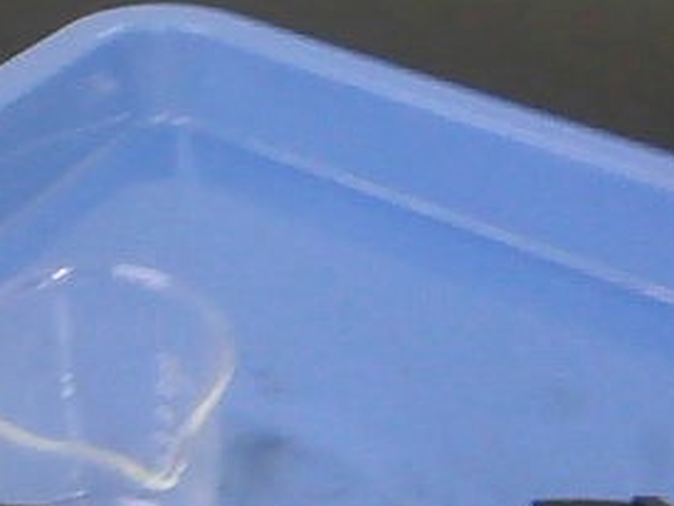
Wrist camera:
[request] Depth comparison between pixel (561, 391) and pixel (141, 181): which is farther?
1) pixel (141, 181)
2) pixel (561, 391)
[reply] 1
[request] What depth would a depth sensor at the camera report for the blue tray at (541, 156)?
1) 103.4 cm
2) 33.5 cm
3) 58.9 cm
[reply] 2
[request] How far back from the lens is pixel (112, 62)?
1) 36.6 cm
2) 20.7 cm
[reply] 1
